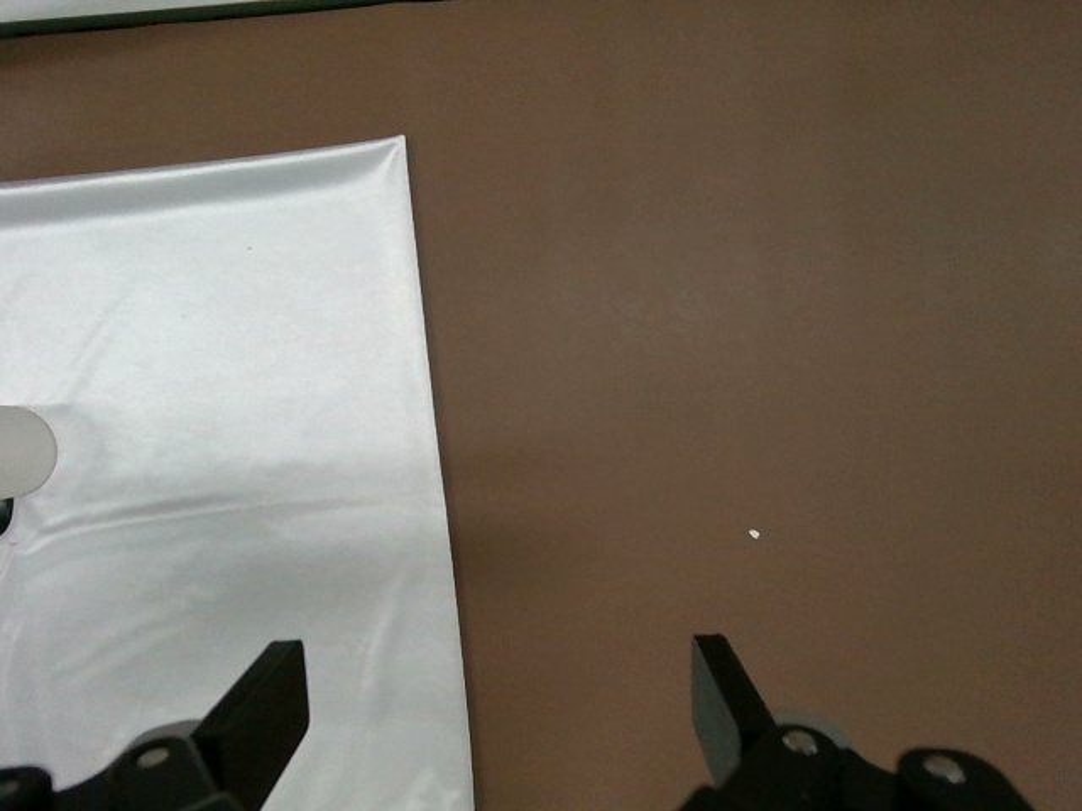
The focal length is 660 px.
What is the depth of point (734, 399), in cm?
62.6
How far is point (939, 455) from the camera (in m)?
0.627
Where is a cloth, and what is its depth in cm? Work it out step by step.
Pixel: (220, 372)
Edges: (20, 499), (440, 473)
Apparent size = √((440 − 20)² + (499 − 473)²) = 421 px
True size ≈ 41.3 cm
Depth = focal length × true size ÷ apparent size = 660 × 41.3 ÷ 421 = 64.7 cm
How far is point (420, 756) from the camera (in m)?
0.646
